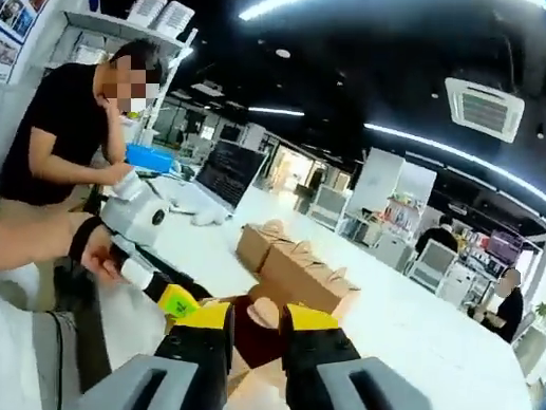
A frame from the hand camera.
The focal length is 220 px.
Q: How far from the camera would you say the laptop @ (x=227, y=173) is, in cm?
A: 87.2 centimetres
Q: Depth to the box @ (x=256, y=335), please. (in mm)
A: 191 millimetres
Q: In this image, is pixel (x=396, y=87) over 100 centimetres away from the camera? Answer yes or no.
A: Yes
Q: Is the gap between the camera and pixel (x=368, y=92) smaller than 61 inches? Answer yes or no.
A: No
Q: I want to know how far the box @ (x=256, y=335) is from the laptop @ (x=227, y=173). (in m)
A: 0.745 metres
